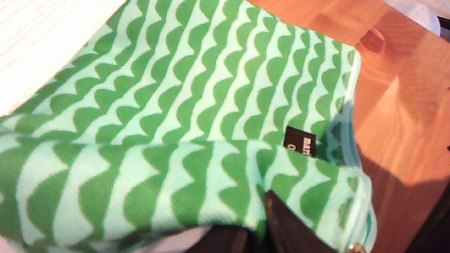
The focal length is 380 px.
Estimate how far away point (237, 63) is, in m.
0.233
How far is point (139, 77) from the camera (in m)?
0.218
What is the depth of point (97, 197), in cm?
10.7
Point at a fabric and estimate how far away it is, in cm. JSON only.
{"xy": [150, 125], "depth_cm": 19.6}
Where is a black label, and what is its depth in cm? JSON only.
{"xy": [299, 140], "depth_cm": 22.6}
